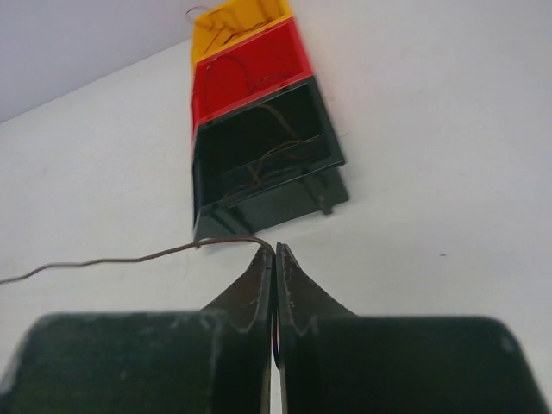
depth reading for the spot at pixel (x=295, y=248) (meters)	0.341
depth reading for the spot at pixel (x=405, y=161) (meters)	0.342
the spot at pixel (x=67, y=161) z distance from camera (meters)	0.595
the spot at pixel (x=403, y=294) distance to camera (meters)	0.282
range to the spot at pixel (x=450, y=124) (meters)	0.342
